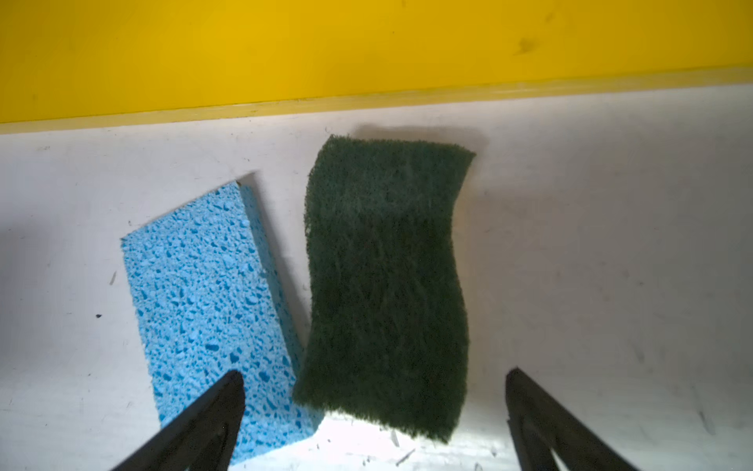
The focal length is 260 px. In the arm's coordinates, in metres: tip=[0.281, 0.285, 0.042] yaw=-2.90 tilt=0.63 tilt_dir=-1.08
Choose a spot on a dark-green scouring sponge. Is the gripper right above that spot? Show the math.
Dark-green scouring sponge: at (385, 364)
Where the gripper would land: (381, 372)
Error right in the image ≈ 0.002 m
Error up in the image ≈ 0.003 m
Image right, in the arm's axes = (cos(yaw), sin(yaw)) = (cos(-2.90), sin(-2.90)) = (-0.971, -0.239)
Image up, in the arm's axes = (-sin(yaw), cos(yaw)) = (0.239, -0.971)
Move = error right × image right + error up × image up = 0.002 × (-0.971, -0.239) + 0.003 × (0.239, -0.971) = (-0.001, -0.003) m
Target = tip + move = (0.281, 0.285) + (-0.001, -0.003) = (0.280, 0.282) m
Length of the move = √((-0.001)² + (-0.003)²) = 0.003 m
Lined up (within 0.02 m)? 0.003 < 0.02, so yes
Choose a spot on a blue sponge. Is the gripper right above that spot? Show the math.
Blue sponge: at (215, 322)
Where the gripper would land: (381, 372)
Error right in the image ≈ -0.083 m
Error up in the image ≈ 0.013 m
Image right, in the arm's axes = (cos(yaw), sin(yaw)) = (cos(-2.90), sin(-2.90)) = (-0.971, -0.239)
Image up, in the arm's axes = (-sin(yaw), cos(yaw)) = (0.239, -0.971)
Move = error right × image right + error up × image up = -0.083 × (-0.971, -0.239) + 0.013 × (0.239, -0.971) = (0.084, 0.007) m
Target = tip + move = (0.281, 0.285) + (0.084, 0.007) = (0.365, 0.292) m
Length of the move = √(0.084² + 0.007²) = 0.084 m
Lined up (within 0.02 m)? 0.084 ≥ 0.02, so no
